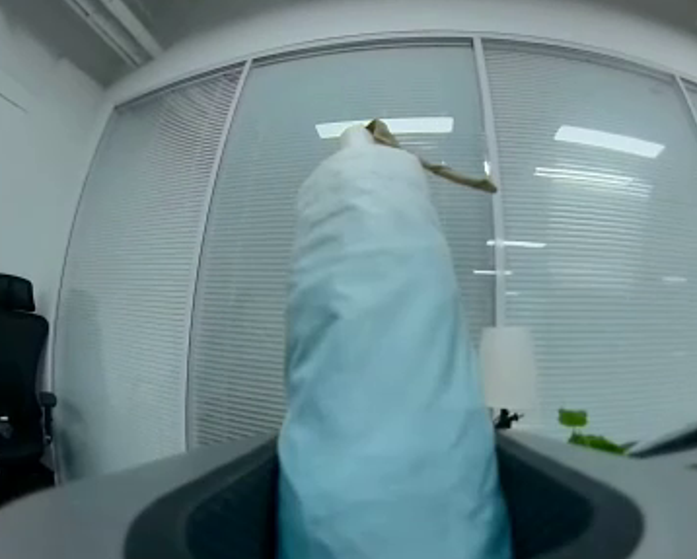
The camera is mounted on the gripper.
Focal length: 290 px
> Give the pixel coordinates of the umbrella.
386,532
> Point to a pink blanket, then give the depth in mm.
no pink blanket in this image
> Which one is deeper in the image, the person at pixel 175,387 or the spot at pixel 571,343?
no person in this image
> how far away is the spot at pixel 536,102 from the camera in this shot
926mm
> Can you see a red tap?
no
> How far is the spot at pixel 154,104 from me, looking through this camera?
1444mm
